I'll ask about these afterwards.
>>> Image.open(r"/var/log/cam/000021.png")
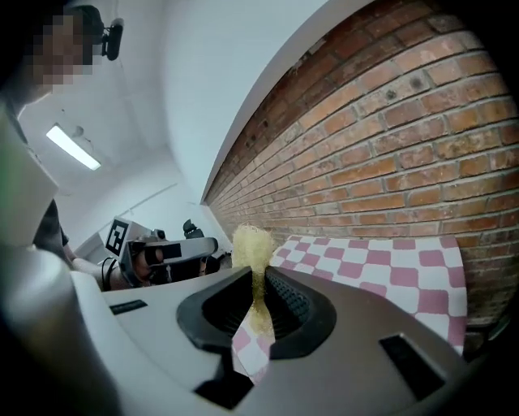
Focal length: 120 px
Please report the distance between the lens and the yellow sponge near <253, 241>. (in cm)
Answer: 10.6cm.
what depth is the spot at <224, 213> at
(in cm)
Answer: 187.2cm.
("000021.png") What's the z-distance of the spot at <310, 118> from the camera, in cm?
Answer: 35.3cm.
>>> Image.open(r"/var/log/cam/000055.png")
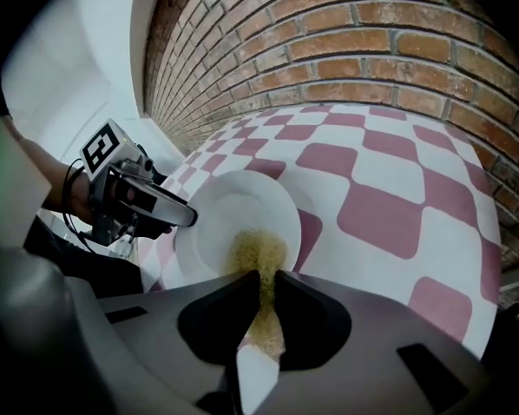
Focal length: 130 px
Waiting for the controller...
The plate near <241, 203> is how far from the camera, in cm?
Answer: 15.5cm.
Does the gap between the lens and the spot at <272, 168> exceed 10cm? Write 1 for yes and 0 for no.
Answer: 1
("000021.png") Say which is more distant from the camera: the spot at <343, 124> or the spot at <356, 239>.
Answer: The spot at <356, 239>.
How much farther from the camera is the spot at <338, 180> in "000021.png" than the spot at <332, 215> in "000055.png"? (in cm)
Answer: 27.7cm.
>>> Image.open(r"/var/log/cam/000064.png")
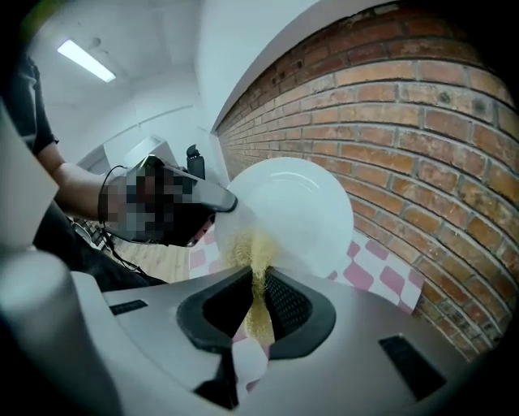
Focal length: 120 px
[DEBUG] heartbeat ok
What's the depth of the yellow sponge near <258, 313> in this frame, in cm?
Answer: 10.1cm.
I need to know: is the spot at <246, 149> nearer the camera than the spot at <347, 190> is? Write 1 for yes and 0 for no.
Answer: 0
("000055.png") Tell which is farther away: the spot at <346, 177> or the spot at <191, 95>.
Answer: The spot at <191, 95>.
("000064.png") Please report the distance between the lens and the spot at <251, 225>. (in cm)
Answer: 13.9cm.
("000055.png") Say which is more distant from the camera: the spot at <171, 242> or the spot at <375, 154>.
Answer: The spot at <171, 242>.
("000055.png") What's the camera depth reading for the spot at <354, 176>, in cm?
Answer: 13.4cm.
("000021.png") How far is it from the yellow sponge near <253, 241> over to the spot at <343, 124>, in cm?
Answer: 42.9cm.
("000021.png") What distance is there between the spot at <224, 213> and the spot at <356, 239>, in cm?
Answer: 172.8cm.
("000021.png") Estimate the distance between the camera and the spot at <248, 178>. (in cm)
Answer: 86.0cm.
